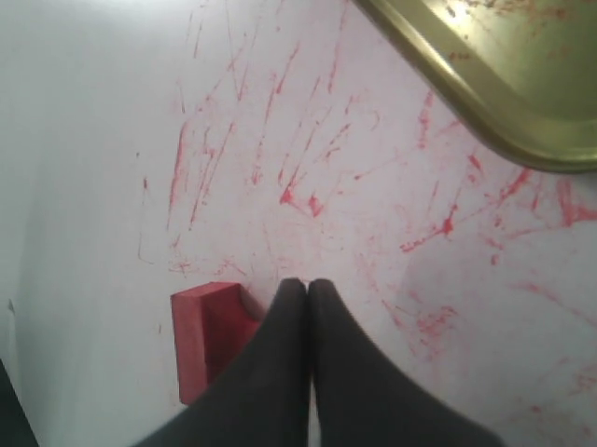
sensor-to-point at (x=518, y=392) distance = 114 mm
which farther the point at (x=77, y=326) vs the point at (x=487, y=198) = The point at (x=77, y=326)
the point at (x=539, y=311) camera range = 109 mm
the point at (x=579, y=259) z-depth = 104 mm
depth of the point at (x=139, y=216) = 227 mm
